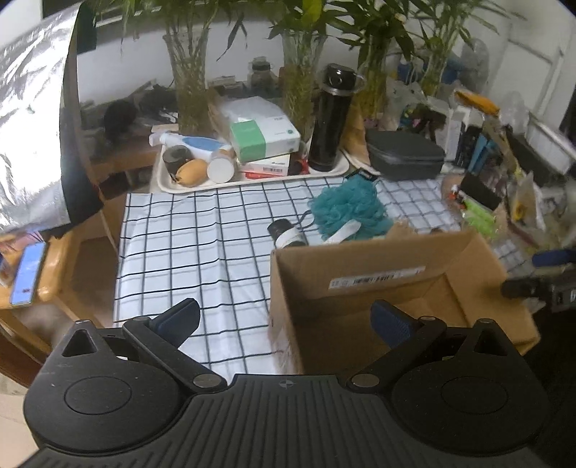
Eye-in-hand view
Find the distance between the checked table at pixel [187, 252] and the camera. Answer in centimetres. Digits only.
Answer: 41.8
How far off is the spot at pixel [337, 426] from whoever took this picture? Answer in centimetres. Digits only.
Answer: 4.5
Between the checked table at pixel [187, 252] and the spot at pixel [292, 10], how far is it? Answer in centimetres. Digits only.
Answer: 56.8
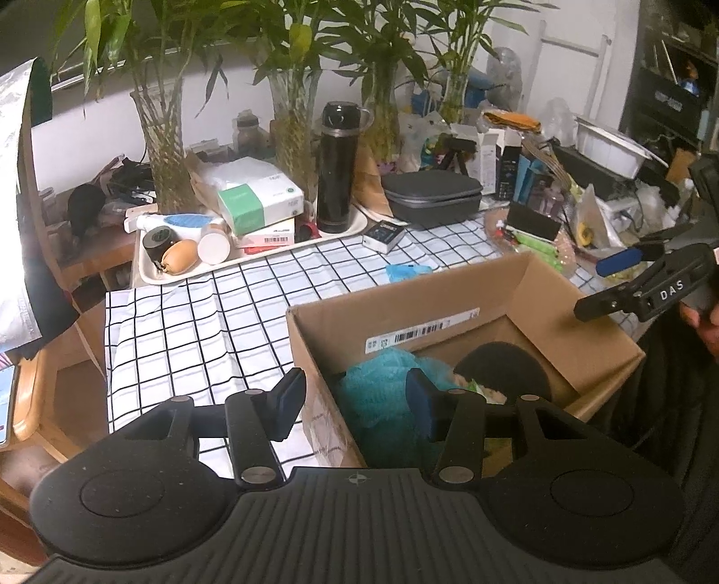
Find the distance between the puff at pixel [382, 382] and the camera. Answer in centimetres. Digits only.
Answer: 25.4
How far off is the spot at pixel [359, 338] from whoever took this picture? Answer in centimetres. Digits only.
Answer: 27.3
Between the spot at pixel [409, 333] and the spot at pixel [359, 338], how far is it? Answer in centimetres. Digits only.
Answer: 4.9
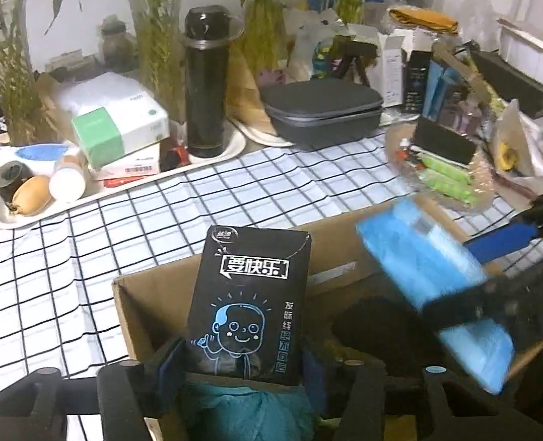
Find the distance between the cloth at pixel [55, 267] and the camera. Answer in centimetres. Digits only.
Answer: 41.3
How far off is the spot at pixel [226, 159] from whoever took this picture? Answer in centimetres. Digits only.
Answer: 59.9
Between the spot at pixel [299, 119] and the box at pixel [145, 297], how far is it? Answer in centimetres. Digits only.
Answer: 42.7
